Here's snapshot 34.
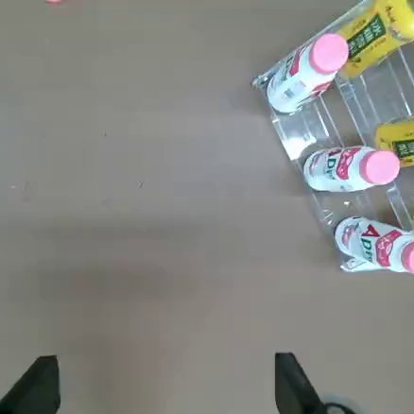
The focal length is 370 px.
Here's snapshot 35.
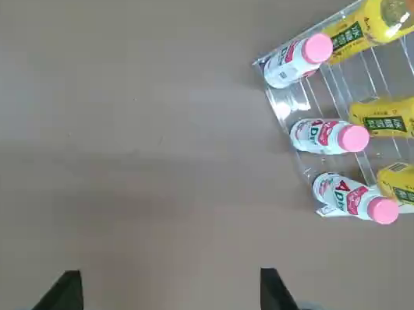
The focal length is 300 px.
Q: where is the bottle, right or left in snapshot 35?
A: Right
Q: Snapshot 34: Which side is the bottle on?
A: Right
